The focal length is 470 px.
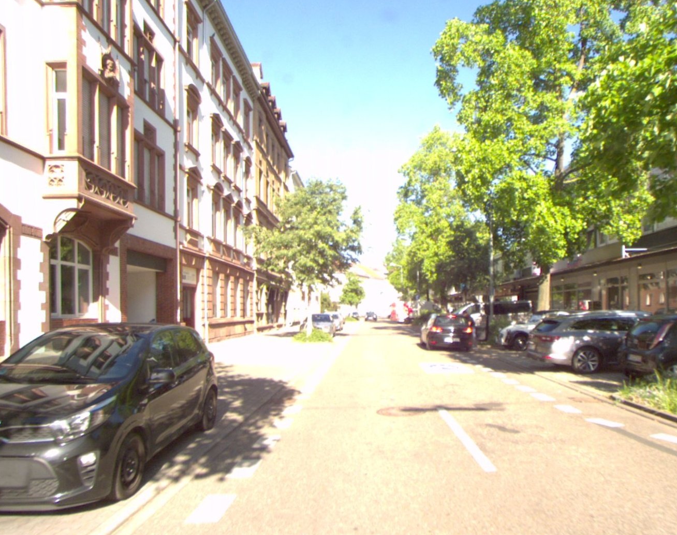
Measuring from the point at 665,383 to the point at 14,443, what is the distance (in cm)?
905

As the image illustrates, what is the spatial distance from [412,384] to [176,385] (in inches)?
244

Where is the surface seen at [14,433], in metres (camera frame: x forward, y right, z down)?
(3.48, -2.37, 1.23)

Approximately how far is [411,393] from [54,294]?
9.34 metres

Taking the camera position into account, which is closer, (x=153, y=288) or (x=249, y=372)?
(x=249, y=372)

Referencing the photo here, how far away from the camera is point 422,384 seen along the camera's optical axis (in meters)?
10.2

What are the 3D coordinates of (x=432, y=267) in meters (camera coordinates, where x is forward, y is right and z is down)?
(43.10, 8.78, 0.11)

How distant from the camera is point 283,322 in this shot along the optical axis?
40.7 m

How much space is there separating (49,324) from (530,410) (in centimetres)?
1101

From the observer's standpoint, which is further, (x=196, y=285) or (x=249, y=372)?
(x=196, y=285)

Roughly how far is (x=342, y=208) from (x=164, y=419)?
18440 millimetres

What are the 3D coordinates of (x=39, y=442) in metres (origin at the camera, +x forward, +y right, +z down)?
(3.55, -2.24, 1.32)

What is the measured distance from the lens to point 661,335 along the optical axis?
8.77 meters

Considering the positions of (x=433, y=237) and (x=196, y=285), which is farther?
(x=433, y=237)

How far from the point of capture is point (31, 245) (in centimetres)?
1119

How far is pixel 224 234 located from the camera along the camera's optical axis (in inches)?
986

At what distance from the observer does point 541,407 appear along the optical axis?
25.5 feet

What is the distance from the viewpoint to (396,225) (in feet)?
159

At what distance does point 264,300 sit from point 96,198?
72.6ft

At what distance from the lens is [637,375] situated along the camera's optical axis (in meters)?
9.06

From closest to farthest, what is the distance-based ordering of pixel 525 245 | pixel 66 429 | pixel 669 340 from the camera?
pixel 66 429 → pixel 669 340 → pixel 525 245

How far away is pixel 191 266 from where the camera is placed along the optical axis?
20.6 metres

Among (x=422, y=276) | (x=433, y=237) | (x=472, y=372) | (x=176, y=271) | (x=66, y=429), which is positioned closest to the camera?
(x=66, y=429)
